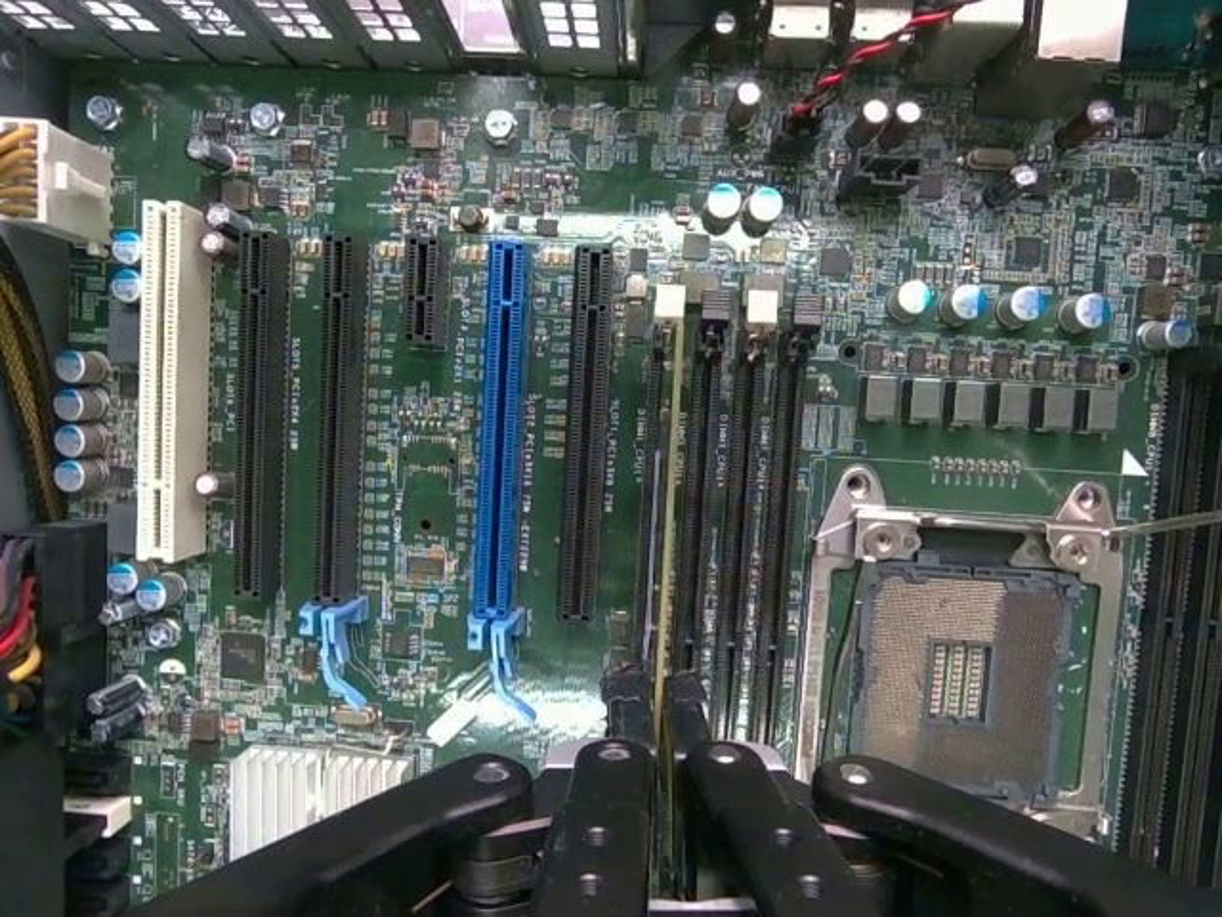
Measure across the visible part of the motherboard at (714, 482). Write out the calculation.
True size ~ 26.9 cm
Opposite edges: (73, 482), (1154, 482)
Size in pixels = 1154 - 73 = 1081 px
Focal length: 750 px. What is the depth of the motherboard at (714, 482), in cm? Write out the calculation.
Depth = focal length * true size / size in pixels = 750 * 26.9 / 1081 = 18.7 cm
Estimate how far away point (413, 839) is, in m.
0.090
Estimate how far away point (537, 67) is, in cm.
18.1
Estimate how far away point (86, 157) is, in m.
0.180
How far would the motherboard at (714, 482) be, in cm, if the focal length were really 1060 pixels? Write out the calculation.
Depth = focal length * true size / size in pixels = 1060 * 26.9 / 1081 = 26.4 cm
